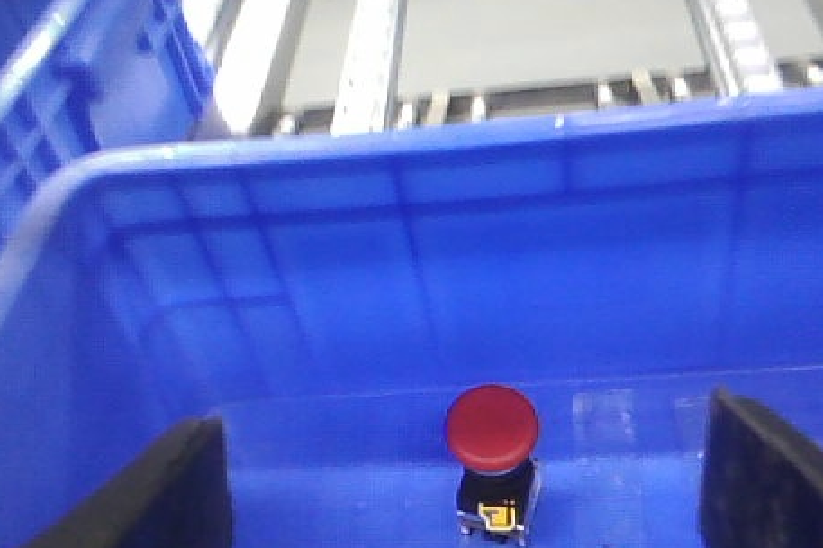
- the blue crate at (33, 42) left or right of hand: left
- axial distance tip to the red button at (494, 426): 21 cm
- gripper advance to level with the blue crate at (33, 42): 37 cm
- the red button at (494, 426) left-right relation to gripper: right
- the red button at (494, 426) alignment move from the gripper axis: 1 cm to the right, 13 cm down
